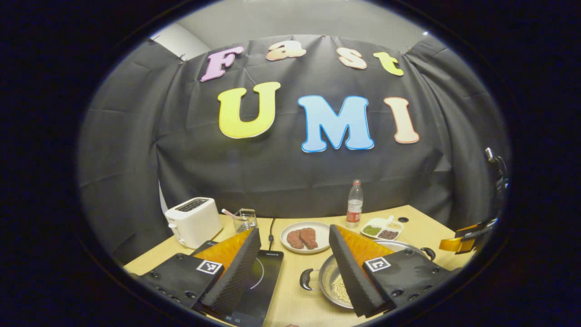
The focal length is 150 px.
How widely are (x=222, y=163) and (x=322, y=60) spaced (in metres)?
0.879

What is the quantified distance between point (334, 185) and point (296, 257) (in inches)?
15.80

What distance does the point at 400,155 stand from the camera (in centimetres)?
58.9

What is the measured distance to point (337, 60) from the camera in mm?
608

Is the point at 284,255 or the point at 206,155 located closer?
the point at 284,255

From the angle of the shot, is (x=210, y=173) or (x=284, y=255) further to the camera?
(x=210, y=173)

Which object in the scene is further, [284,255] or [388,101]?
[388,101]

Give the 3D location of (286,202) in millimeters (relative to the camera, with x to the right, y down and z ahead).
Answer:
(-20, 200, 688)

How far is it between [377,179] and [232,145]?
741 mm

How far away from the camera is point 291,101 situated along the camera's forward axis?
64.8 cm

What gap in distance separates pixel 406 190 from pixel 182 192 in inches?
50.98

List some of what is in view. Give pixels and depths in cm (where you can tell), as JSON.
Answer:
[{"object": "pot", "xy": [326, 274]}, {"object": "cooktop", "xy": [263, 272], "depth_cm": 26.8}]

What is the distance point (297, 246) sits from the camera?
0.434 meters

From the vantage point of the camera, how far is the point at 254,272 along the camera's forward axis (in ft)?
0.863

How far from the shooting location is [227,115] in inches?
25.69

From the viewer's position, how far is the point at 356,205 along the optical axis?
507 millimetres

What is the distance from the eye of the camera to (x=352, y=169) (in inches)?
25.01

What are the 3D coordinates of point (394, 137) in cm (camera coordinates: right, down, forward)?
(52.8, -16.7, 59.0)
